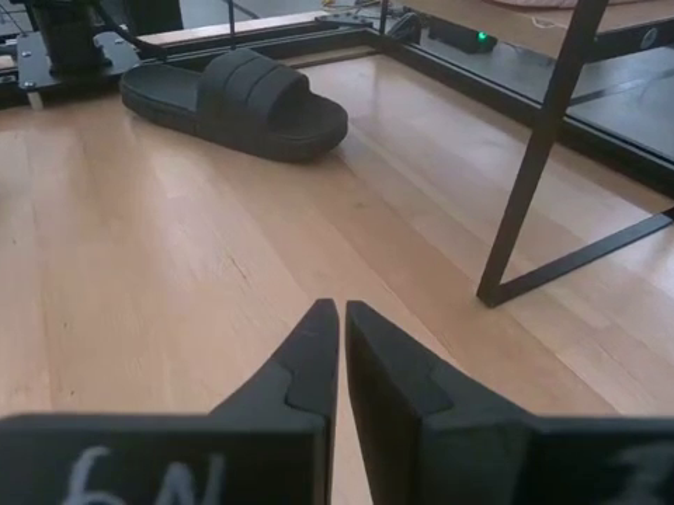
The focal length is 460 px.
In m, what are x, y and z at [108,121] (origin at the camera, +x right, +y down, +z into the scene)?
(-0.226, -0.130, 0.433)

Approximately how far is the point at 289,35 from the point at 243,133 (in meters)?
0.298

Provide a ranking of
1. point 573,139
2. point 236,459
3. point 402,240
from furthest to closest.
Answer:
1. point 573,139
2. point 402,240
3. point 236,459

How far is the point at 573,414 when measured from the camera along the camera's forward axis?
8.65 inches

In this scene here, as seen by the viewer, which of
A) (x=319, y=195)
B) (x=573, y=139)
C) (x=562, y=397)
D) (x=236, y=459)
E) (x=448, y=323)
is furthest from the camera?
(x=573, y=139)

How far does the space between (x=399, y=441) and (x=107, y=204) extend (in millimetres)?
324

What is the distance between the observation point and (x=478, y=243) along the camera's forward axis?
0.313m

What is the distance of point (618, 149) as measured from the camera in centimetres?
38.5

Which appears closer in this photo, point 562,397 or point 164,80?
point 562,397

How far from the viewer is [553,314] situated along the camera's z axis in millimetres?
267

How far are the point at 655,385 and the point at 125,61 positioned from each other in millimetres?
547

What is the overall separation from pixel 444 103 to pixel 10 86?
0.452 m

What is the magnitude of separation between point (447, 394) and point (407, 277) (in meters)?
0.224

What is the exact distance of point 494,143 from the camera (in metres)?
0.420

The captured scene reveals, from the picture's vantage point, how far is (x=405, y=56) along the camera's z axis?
580 millimetres

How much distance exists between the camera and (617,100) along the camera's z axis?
8.180 feet

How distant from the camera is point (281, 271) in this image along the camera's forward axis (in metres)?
0.283

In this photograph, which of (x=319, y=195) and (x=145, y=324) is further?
(x=319, y=195)

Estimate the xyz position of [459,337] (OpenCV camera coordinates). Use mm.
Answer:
(65, 46, 252)

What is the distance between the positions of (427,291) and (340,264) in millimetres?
56

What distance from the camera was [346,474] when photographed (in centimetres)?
19.2

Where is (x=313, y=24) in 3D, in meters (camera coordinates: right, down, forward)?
(-0.033, -0.314, 0.625)

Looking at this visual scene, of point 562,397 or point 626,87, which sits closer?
point 562,397
